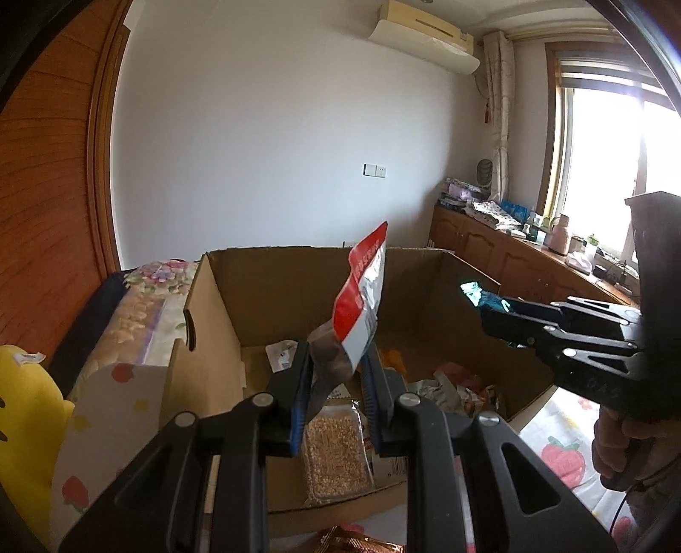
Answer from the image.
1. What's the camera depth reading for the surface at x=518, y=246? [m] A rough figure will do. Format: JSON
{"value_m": 1.3}
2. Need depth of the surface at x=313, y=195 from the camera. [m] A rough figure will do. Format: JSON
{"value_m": 1.7}
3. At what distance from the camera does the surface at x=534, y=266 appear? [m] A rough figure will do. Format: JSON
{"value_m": 1.2}
